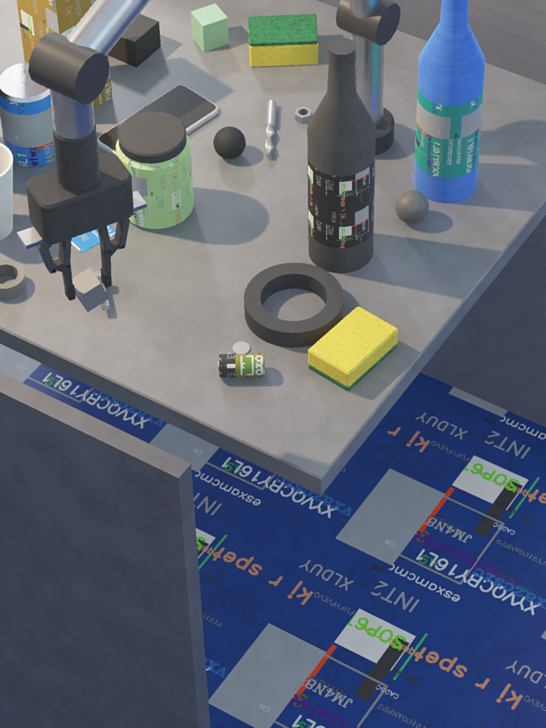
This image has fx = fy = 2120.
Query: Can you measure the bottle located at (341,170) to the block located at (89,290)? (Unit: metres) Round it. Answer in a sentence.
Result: I get 0.3 metres.
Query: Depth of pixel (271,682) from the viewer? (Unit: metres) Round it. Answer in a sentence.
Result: That's 2.9 metres.
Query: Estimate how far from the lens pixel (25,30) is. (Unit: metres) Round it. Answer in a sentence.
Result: The camera is 2.6 metres from pixel (25,30).
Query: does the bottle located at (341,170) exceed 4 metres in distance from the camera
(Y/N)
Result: N.
